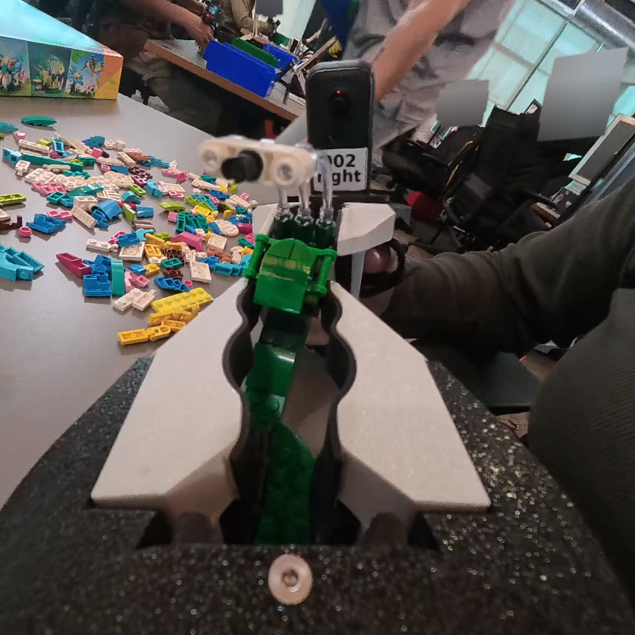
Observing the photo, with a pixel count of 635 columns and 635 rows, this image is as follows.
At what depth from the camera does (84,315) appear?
0.727 feet

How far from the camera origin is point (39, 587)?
4.8 cm

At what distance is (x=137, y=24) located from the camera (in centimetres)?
160.9

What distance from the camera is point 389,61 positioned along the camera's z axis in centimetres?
77.6

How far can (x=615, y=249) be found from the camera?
0.308m

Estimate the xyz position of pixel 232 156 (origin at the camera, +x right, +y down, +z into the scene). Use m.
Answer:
(-0.025, -0.046, 0.105)

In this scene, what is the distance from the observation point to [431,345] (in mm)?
357

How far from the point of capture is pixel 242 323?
0.343 ft

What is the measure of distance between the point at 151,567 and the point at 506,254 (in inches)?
15.84

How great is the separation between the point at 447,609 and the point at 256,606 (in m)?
0.024

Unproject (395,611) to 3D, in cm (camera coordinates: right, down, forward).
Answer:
(0.9, 3.7, 4.8)

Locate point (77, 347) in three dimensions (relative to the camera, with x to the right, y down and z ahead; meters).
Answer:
(-0.139, 0.017, 0.202)

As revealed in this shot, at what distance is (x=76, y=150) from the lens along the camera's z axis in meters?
0.369

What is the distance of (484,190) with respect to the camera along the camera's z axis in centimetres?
245.2
